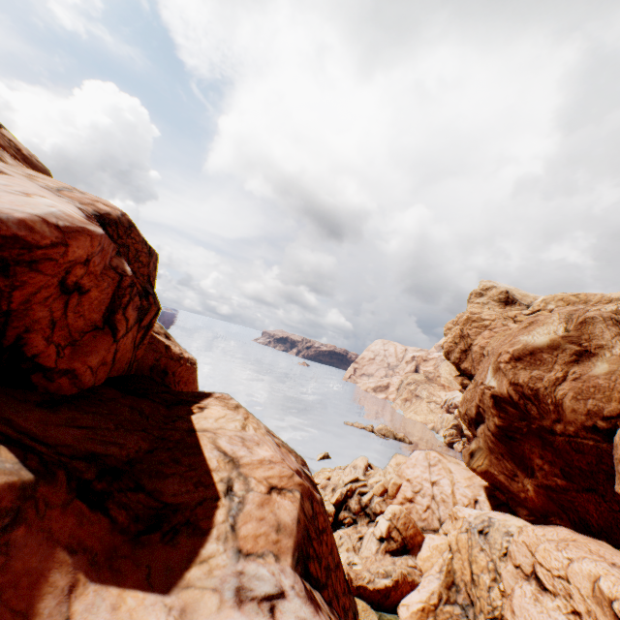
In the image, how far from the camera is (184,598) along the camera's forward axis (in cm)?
631

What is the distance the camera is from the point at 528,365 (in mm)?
20484

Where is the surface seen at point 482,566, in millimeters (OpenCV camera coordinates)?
(12464, 18469, 22344)

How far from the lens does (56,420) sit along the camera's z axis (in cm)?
841

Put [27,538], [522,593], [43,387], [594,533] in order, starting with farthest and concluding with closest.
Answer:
[594,533]
[522,593]
[43,387]
[27,538]

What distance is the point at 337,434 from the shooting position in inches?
2712

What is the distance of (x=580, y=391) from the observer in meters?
17.8

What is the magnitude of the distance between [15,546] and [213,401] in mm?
8924

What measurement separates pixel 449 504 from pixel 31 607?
34441 millimetres

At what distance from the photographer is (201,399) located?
554 inches

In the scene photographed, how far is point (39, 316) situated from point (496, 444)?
28.2 meters

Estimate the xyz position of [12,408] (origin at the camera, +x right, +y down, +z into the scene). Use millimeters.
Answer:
(-7661, 2529, 7973)

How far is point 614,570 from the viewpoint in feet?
50.1

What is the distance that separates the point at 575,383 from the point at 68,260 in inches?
983

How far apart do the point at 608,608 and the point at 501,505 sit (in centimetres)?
1386

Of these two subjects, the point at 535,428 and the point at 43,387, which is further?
the point at 535,428

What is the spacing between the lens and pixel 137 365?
1797cm

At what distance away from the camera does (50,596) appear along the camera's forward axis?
5.21m

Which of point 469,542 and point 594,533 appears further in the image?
point 469,542

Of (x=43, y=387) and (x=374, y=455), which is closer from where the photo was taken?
(x=43, y=387)

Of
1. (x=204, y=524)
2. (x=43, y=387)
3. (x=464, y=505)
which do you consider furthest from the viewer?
(x=464, y=505)

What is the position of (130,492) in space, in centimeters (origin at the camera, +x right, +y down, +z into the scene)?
(-450, 457, 776)

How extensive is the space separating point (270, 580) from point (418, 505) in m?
31.5
